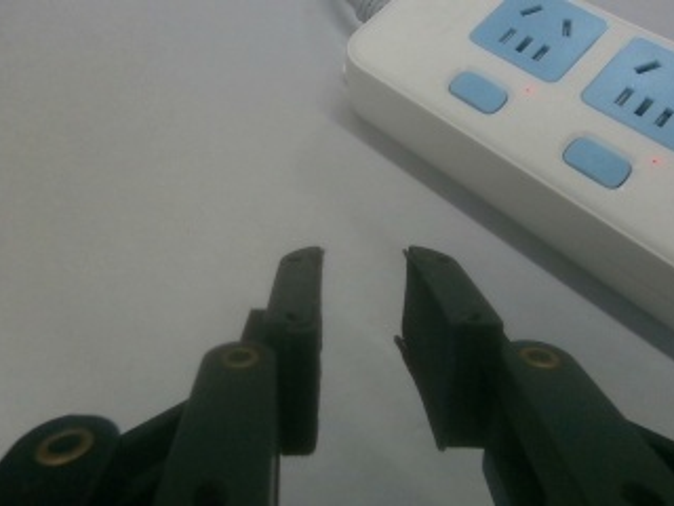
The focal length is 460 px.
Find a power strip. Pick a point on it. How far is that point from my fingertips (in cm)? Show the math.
Where the fingertips would meet: pixel (359, 279), depth ≈ 11.2 cm
Power strip: pixel (599, 129), depth ≈ 13.6 cm
Forward = object depth − fingertip depth = 13.6 − 11.2 = 2.4 cm
Right of the fingertips ≈ 7.3 cm
Down from the fingertips ≈ -4.3 cm
Distance = √(forward² + right² + down²) = √(2.4² + 7.3² + (-4.3)²) = 8.8 cm
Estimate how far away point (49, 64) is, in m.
0.212
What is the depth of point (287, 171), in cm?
17.6
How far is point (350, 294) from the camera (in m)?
0.155
